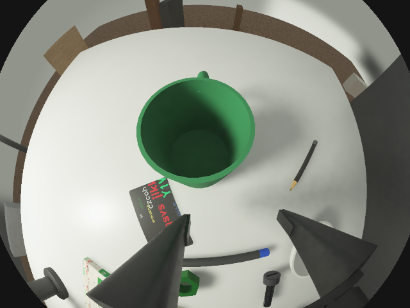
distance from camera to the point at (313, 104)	19.2 centimetres
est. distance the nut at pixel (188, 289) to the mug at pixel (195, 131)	20.0 centimetres
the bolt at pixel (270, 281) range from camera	9.9 centimetres
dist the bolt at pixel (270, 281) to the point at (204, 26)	266.5 centimetres
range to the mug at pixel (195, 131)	16.7 centimetres
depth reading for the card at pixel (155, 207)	14.4 centimetres
